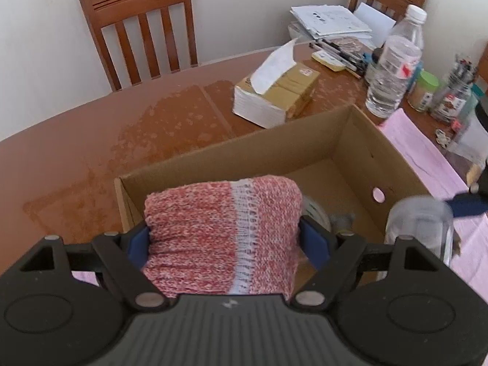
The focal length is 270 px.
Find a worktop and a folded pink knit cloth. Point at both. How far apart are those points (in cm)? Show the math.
Worktop: pixel (61, 161), depth ≈ 39.9 cm
Folded pink knit cloth: pixel (222, 231), depth ≈ 11.9 cm
Difference in the image plane ≈ 28.4 cm
Depth difference = 39.9 − 11.9 = 28.0 cm
Straight-line distance = √(difference in the image plane² + depth difference²) = √(28.4² + 28.0²) = 39.9 cm
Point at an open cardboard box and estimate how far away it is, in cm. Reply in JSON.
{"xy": [361, 142], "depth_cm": 32.1}
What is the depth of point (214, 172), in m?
0.30
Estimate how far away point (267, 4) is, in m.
1.07
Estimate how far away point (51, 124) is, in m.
0.45
